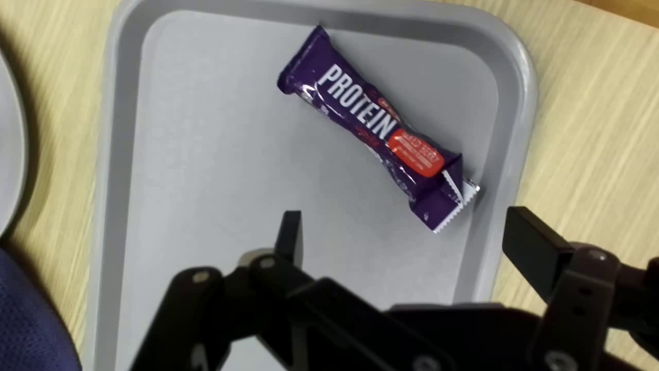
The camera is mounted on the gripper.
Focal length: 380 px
> dist the bar at pixel [371, 123] to the point at [257, 255]?
I get 14.0 cm.
> Find the distance between the bar at pixel [371, 123] and the camera.
23.6 cm from the camera.
> Estimate the camera's range to the point at [537, 228].
Maybe 13.3 cm.
> Taking the point at [154, 335] as the reference, how far behind it is the point at [252, 108] in depth?
It's 19.6 cm deeper.
